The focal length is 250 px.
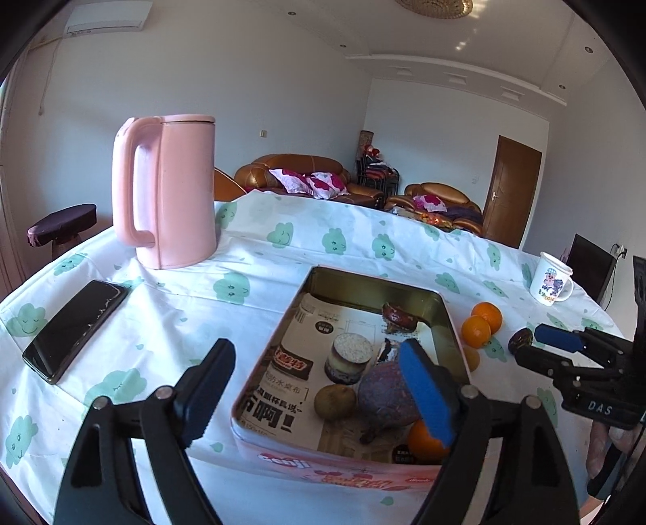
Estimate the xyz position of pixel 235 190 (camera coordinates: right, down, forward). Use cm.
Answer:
(-42.3, -45.2, 120.3)

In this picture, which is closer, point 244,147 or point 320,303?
point 320,303

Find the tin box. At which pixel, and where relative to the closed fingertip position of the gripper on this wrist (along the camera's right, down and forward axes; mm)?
(283, 323), offset (-25, 2, 58)

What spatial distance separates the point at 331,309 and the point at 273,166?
2.708 metres

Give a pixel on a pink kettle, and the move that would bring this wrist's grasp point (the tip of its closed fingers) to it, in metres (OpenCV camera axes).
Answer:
(170, 194), offset (-0.192, -0.142, 0.141)

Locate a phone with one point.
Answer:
(75,329)

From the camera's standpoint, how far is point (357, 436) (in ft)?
0.476

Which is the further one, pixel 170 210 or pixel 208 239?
pixel 208 239

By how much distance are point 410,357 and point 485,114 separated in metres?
4.937

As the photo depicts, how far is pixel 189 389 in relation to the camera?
0.224 ft

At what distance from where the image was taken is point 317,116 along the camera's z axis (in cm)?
315.7

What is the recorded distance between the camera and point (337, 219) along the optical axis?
0.466 m

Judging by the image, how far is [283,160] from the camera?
273.8 cm

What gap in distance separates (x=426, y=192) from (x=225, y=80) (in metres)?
3.374

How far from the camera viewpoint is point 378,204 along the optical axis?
3.571 m

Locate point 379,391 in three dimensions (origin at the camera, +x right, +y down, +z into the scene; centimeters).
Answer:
(4.0, 7.3, 14.1)

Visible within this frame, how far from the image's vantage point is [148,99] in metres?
1.352

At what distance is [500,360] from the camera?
223 millimetres

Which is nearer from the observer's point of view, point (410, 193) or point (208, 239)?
point (208, 239)

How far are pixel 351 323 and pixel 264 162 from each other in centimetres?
280.0

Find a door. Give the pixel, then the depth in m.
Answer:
[511, 190], 3.090 m
